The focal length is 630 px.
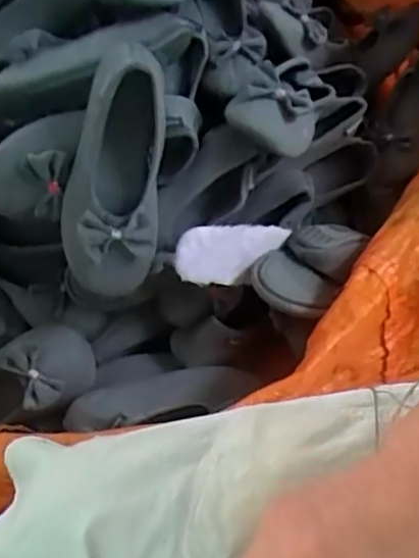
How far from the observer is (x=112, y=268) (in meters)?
0.650

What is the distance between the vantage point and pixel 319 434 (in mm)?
378

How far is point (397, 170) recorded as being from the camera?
0.929m

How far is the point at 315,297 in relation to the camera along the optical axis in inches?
29.17

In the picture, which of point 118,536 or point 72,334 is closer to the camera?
point 118,536

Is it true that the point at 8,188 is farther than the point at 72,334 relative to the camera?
No

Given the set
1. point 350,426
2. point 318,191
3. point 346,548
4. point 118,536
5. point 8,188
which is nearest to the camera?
point 346,548

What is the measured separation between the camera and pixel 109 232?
0.641m

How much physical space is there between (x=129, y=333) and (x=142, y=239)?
0.185 m

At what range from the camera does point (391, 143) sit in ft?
3.123

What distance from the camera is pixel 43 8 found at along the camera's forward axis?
81.3 centimetres

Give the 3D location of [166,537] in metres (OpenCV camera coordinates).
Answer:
(-0.024, 0.145, 0.346)

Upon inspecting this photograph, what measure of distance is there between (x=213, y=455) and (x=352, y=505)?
0.120 meters

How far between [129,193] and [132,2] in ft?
0.779

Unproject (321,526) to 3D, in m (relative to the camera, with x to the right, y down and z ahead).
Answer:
(0.048, 0.107, 0.264)

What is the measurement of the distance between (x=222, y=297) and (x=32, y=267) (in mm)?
239

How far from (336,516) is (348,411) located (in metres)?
0.137

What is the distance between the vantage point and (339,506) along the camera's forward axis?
0.897 feet

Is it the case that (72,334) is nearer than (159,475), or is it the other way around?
(159,475)

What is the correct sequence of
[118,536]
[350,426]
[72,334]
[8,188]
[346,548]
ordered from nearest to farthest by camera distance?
[346,548]
[118,536]
[350,426]
[8,188]
[72,334]

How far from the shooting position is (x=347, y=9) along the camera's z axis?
49.01 inches

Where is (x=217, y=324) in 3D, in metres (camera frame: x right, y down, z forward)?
(0.010, 0.056, 0.762)

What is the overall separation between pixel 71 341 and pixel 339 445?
444 mm
